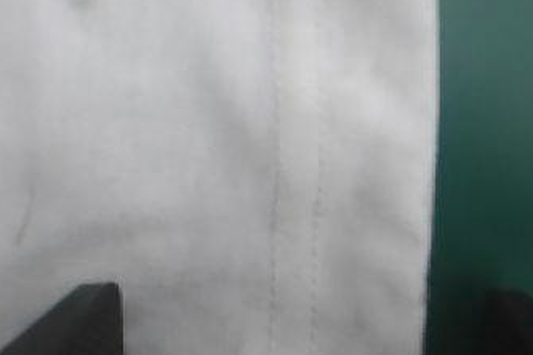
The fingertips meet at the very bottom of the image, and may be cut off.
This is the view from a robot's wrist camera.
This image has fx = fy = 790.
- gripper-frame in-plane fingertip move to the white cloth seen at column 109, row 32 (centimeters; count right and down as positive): (-2.7, -4.7)
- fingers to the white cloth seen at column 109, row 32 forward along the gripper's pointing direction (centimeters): 0.8
